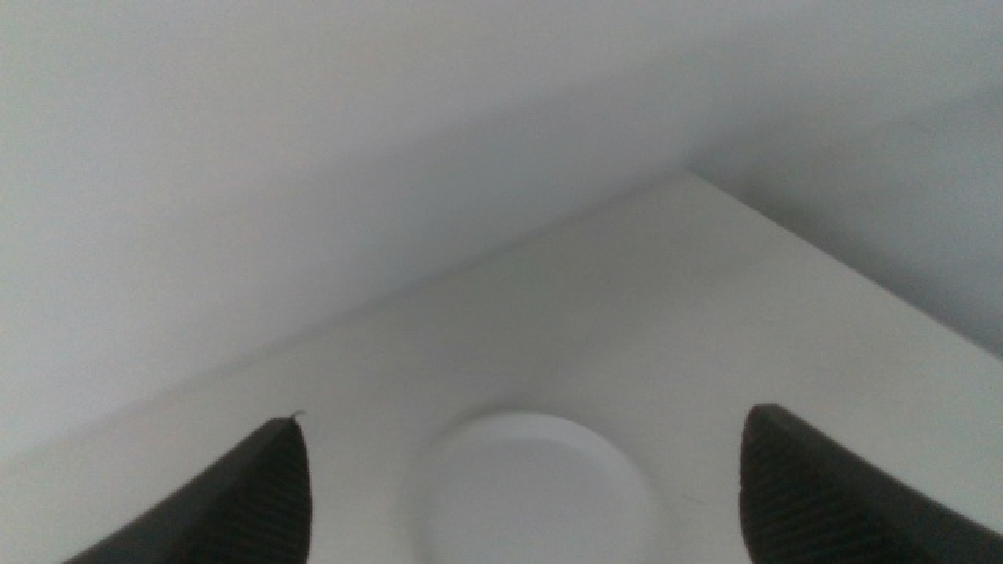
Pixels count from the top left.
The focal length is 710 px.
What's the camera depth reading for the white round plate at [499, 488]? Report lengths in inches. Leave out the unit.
23

